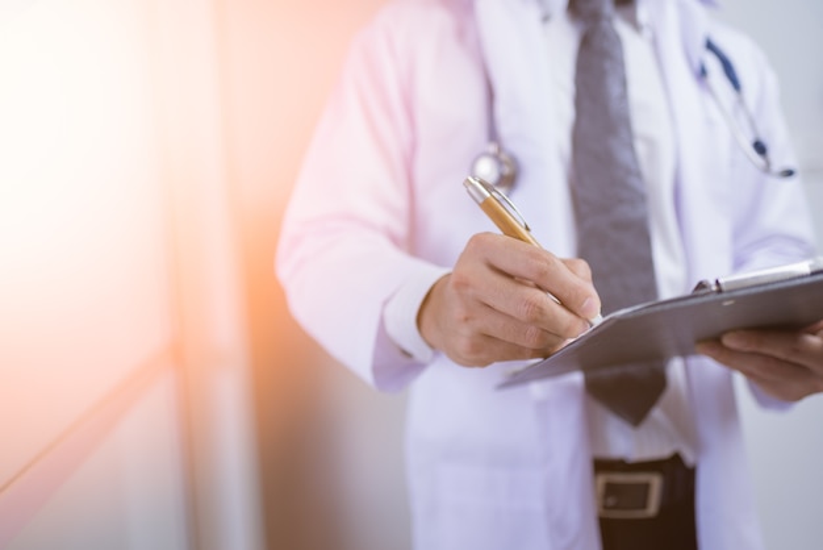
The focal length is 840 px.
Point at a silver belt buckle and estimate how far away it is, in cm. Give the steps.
Pixel: (629, 495)
Edge pixels: (597, 496), (661, 494)
Apparent size = √((661 - 597)² + (496 - 494)²) = 64 px
Physical size ≈ 5.7 cm
Depth = focal length · physical size / apparent size = 840 · 5.7 / 64 = 74.8 cm
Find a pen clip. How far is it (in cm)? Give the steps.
Pixel: (502, 201)
Edge pixels: (470, 176), (530, 229)
Apparent size = √((530 - 470)² + (229 - 176)²) = 80 px
Physical size ≈ 5.3 cm
Depth = focal length · physical size / apparent size = 840 · 5.3 / 80 = 55.6 cm
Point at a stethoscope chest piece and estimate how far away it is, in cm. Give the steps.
Pixel: (496, 167)
Edge pixels: (481, 153), (513, 186)
Apparent size = √((513 - 481)² + (186 - 153)²) = 46 px
Physical size ≈ 3.9 cm
Depth = focal length · physical size / apparent size = 840 · 3.9 / 46 = 71.2 cm
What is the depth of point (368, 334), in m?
0.66
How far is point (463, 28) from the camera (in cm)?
77.2
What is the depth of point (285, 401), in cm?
75.5
